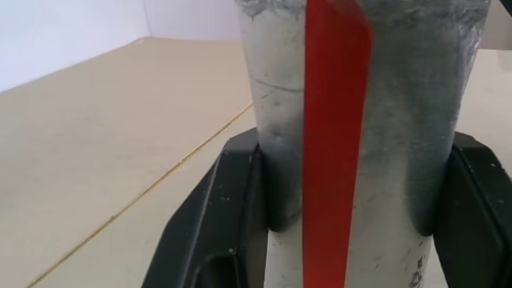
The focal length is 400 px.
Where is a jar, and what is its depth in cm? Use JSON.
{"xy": [357, 165], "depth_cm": 6.8}
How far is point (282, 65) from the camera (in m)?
0.064
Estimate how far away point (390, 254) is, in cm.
8.1
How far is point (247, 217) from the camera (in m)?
0.064
